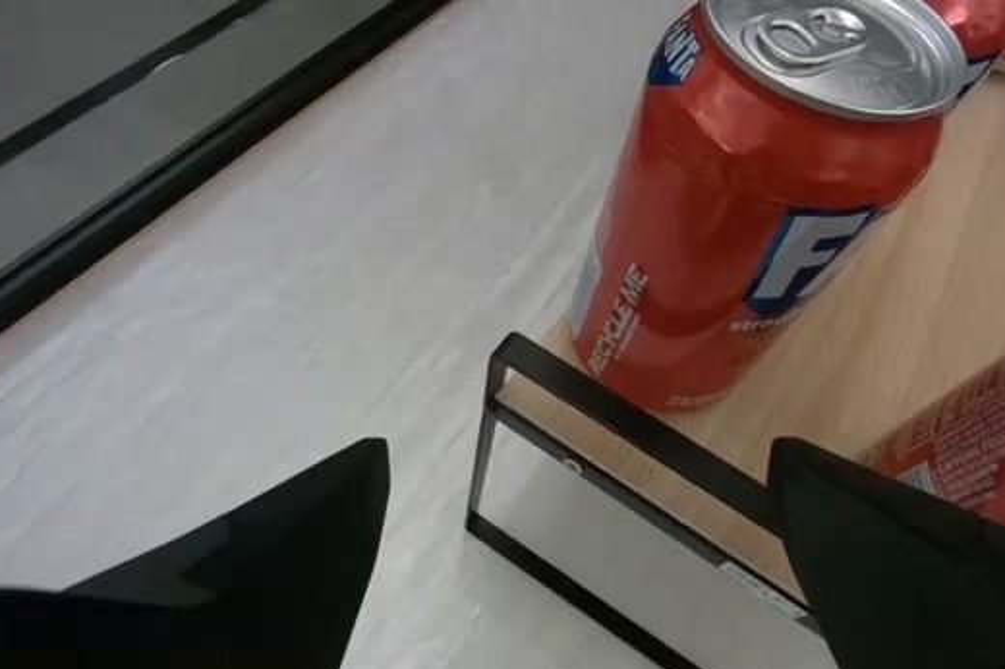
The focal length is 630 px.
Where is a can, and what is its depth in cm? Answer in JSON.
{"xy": [801, 89], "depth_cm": 11.5}
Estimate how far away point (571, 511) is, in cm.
33.9
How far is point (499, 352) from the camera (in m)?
0.187
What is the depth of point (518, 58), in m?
0.540
